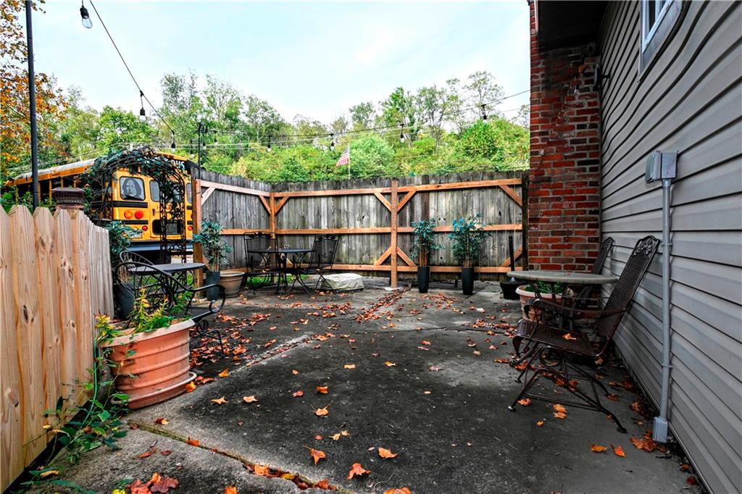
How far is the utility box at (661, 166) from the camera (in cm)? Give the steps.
Opposite edges: (645, 166), (677, 166)
Physical size: about 14.3 cm
Size in pixels = 677 - 645 = 32 px
Focal length: about 390 px
Depth = focal length * physical size / size in pixels = 390 * 14.3 / 32 = 174.3 cm
